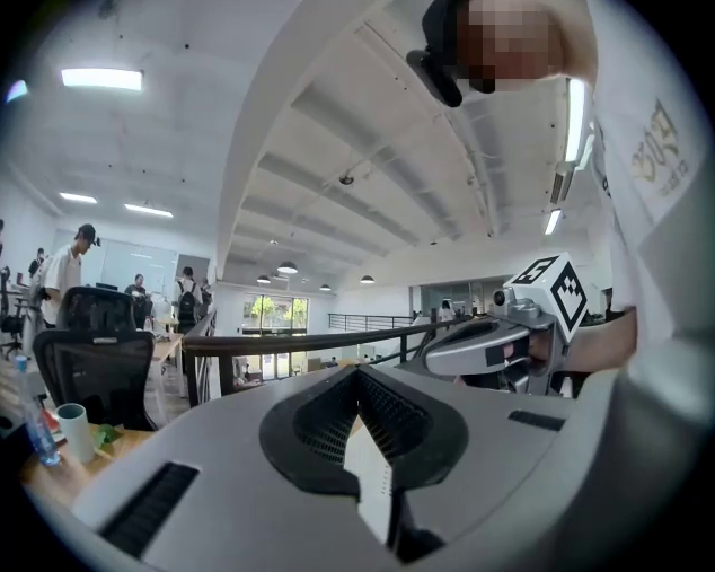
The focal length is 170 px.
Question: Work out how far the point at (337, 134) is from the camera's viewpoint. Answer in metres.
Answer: 1.87 meters

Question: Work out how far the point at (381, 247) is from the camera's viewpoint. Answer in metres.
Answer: 6.54 meters

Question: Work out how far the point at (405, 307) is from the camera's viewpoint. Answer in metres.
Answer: 6.48 meters

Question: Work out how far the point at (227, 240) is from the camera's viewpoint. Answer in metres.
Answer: 2.29 meters

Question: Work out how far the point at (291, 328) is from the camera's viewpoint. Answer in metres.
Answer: 6.33 meters

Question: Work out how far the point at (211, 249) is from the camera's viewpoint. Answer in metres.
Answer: 3.66 meters

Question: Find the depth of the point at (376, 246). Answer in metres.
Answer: 6.29 meters

